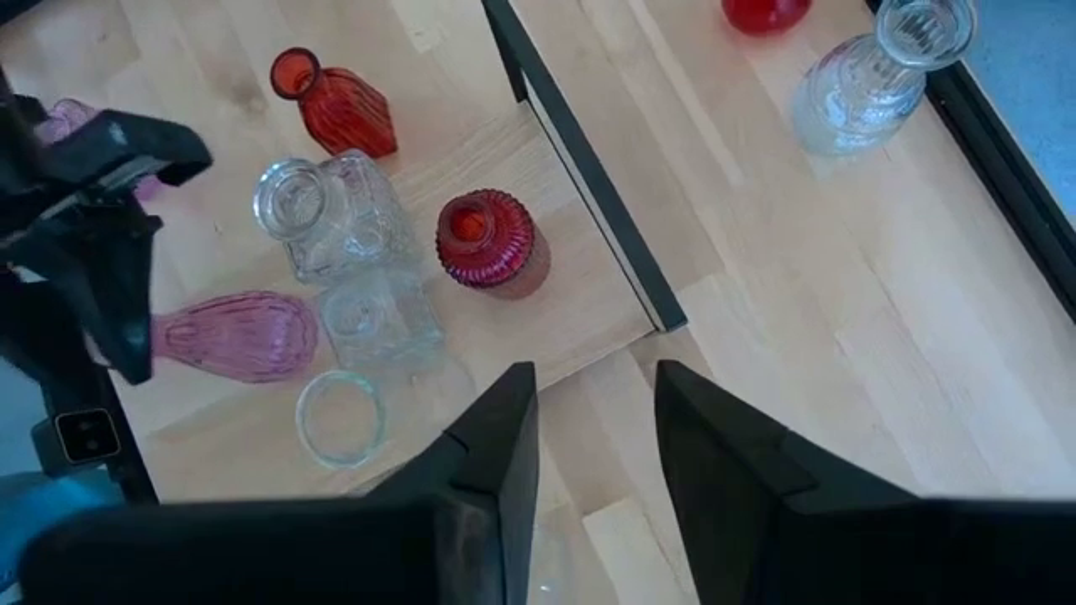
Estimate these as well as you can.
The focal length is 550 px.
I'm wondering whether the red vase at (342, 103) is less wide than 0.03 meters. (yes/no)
No.

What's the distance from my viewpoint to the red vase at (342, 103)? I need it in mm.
401 millimeters.

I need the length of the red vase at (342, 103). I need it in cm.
11.3 centimeters.

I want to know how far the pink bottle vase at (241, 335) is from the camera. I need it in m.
0.354 meters.

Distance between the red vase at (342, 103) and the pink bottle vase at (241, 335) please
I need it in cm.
18.1 centimeters.

